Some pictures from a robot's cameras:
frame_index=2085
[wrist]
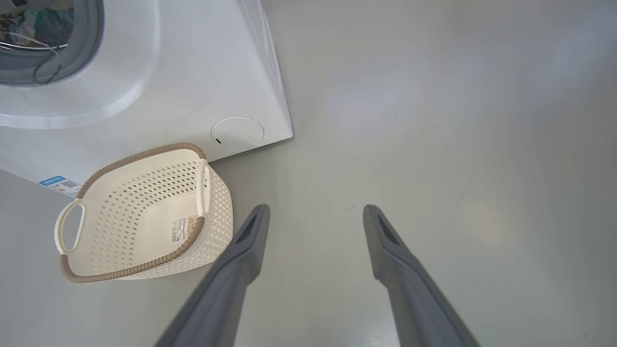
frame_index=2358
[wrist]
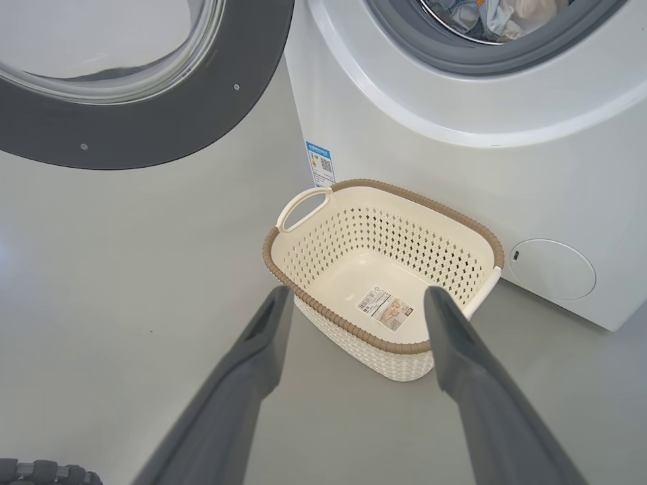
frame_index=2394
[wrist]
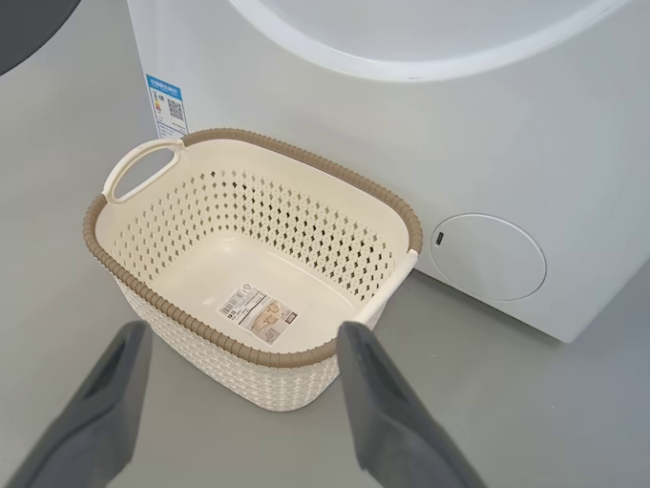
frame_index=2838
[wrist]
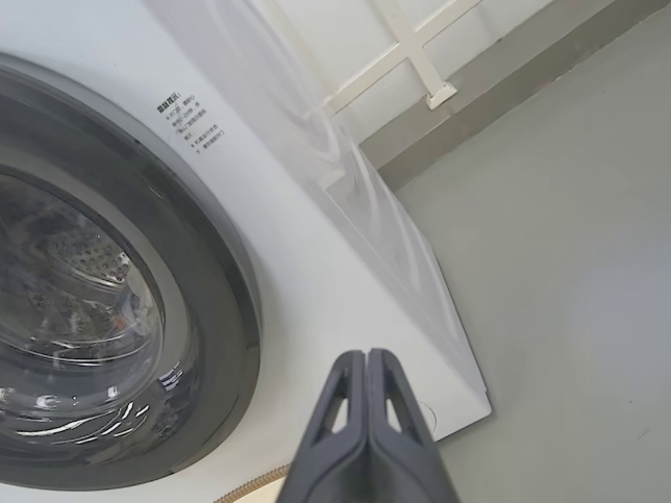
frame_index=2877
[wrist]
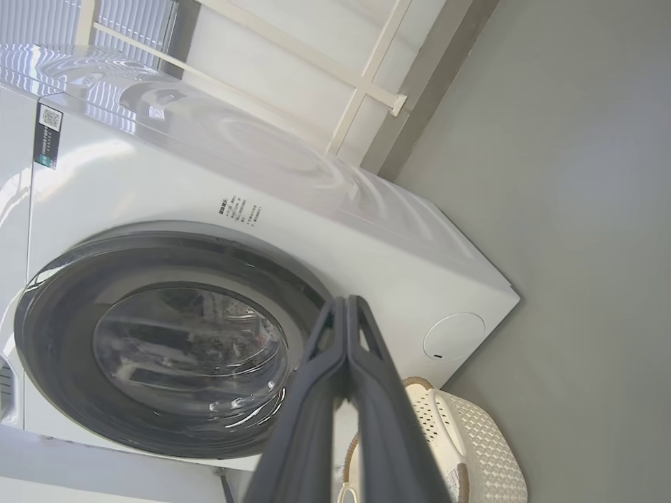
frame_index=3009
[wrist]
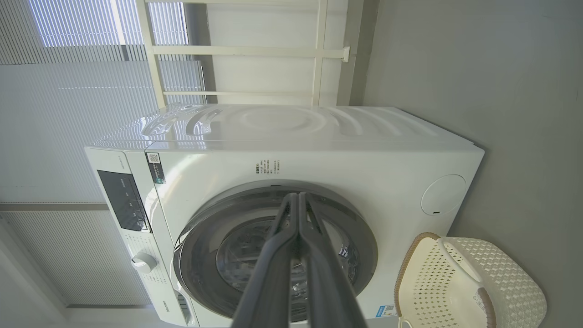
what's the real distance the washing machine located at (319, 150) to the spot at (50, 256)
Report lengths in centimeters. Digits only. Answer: 199
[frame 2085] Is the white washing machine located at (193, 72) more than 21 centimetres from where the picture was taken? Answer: yes
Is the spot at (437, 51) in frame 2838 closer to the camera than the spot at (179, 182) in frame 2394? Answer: no
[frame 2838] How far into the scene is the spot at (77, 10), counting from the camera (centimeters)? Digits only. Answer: 34
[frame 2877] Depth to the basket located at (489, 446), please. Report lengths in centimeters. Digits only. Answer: 43
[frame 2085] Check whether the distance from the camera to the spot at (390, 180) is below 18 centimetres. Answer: no
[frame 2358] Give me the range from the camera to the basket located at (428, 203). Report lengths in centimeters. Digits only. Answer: 44
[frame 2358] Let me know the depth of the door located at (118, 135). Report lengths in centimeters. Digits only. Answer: 39
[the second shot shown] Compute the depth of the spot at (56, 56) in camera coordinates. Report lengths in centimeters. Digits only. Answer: 32
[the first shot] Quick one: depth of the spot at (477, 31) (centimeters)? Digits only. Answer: 54
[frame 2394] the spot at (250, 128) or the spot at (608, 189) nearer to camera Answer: spot at (608, 189)
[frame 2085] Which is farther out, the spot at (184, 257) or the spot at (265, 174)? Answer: spot at (265, 174)
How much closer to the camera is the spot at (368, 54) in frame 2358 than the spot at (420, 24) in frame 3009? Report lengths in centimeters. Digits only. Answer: 19
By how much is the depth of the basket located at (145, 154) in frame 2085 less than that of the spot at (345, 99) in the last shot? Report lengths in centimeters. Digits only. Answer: 45
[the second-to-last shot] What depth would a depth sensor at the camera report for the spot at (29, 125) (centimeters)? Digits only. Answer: 33
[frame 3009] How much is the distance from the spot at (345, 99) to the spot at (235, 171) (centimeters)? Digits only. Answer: 63
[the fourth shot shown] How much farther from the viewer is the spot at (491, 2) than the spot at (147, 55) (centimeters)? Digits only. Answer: 58
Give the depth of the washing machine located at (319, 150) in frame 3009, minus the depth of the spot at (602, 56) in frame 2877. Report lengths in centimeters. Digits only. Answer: -12
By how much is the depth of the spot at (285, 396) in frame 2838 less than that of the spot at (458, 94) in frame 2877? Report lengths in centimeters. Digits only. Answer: 34
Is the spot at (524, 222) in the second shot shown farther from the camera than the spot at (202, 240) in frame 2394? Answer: no
